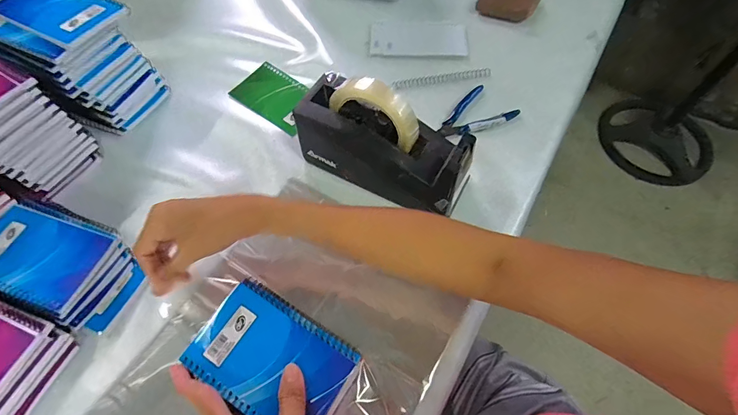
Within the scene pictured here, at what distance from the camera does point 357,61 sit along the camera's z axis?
0.606m

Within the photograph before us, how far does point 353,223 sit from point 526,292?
153 millimetres

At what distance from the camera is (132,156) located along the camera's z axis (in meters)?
0.506

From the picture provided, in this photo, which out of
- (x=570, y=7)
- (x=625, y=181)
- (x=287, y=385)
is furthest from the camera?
(x=625, y=181)

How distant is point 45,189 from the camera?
18.51 inches

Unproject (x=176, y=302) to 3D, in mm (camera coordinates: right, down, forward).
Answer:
(-203, 100, 407)

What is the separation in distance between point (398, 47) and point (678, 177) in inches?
62.25

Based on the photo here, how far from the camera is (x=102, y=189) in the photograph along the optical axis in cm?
47.5

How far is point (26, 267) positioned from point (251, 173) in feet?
0.802

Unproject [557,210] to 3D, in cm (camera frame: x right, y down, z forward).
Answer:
(65.8, 1.2, 134.7)

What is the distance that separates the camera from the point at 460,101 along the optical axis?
55.4 centimetres

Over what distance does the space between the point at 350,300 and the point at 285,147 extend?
223 mm

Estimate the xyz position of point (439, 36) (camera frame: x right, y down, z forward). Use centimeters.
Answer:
(11.4, -27.8, 62.6)

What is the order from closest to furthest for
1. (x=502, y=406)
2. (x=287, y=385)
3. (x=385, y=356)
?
(x=287, y=385), (x=385, y=356), (x=502, y=406)

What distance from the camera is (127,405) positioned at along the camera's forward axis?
1.185ft

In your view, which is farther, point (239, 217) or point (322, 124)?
point (322, 124)

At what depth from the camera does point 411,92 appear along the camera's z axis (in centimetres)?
56.3

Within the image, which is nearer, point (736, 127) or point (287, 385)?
point (287, 385)

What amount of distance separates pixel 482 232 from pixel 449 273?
45 mm

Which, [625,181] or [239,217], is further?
[625,181]

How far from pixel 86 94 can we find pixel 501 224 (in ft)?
1.711

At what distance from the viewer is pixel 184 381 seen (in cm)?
31.1

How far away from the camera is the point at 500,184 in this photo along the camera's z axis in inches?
19.06
